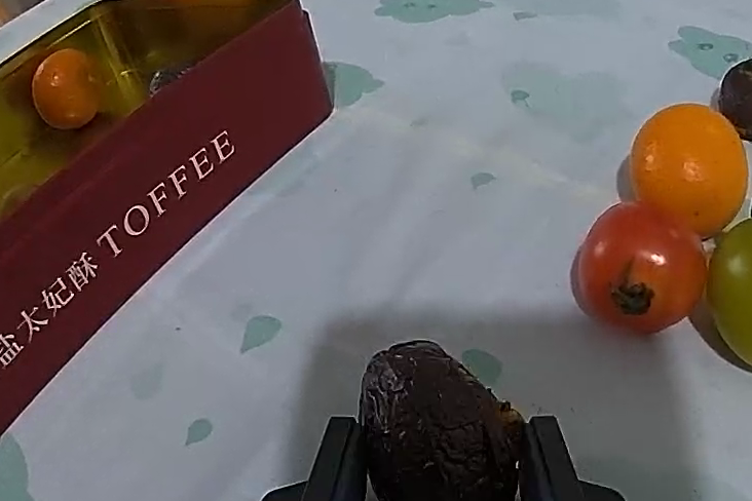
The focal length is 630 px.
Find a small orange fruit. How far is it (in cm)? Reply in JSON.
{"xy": [66, 88], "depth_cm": 26.7}
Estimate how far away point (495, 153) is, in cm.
21.6
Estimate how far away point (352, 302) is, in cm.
17.6
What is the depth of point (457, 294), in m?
0.172
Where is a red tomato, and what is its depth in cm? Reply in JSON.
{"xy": [642, 269], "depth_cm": 14.0}
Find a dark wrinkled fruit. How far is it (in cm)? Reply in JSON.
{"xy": [443, 446], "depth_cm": 10.5}
